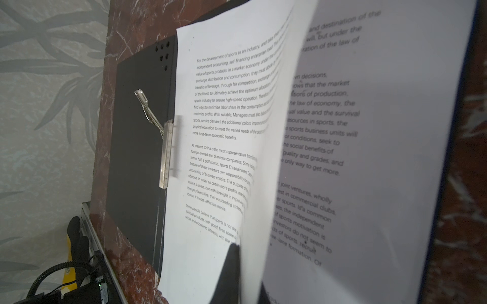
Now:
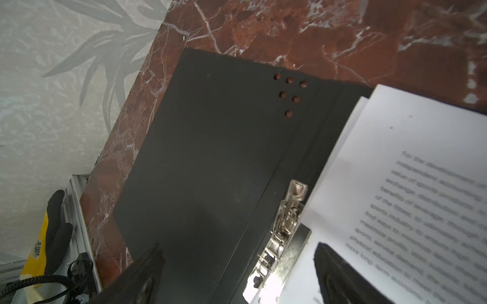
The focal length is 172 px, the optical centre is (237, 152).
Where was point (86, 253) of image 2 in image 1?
[98, 250]
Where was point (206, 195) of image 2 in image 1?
[144, 153]
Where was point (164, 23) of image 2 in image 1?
[105, 56]
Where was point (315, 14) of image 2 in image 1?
out of view
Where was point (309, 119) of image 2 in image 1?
[174, 64]
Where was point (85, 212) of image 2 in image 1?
[93, 223]
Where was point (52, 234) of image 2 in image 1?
[74, 248]
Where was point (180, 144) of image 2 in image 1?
[127, 130]
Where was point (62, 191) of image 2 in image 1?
[78, 217]
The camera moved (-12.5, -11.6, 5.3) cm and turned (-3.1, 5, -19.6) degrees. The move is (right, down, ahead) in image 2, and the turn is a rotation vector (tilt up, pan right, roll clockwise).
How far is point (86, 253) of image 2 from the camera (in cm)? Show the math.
Same point in image 1: (98, 250)
Lens distortion: small, but non-square pixels can throw off triangulation
Depth ≈ 34.1 cm
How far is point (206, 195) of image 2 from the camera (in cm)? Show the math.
Same point in image 1: (144, 153)
Lens distortion: small
Corrected for the turn = (144, 153) rotated by (3.1, -5, 19.6) degrees = (130, 108)
Parallax in y = 108 - 195 = -87 px
Pixels from centre = 108 - 152 = -44 px
Depth = (focal length × move down - pixels from centre × move ahead) / parallax = (172 × (-11.6) - (-44) × 5.3) / (-87) = (-1995.2 - (-233.2)) / (-87) = -1762 / (-87) = 20.3 cm
